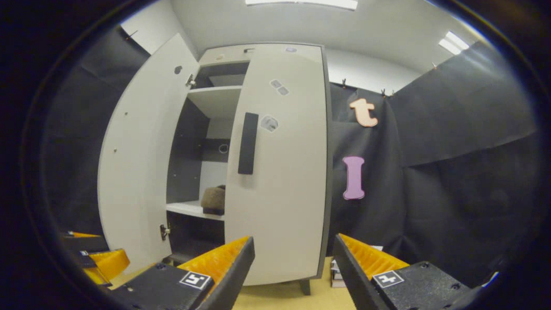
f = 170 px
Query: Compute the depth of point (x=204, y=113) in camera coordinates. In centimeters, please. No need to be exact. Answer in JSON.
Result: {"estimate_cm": 73}
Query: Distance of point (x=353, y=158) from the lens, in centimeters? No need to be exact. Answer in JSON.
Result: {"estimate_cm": 100}
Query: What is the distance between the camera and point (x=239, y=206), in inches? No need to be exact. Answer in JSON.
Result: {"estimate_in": 16}
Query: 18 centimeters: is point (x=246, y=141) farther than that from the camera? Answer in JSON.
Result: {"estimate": true}
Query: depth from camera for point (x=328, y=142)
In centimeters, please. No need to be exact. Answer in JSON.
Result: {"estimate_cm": 47}
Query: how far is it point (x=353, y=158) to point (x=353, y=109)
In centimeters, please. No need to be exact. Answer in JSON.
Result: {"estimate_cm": 45}
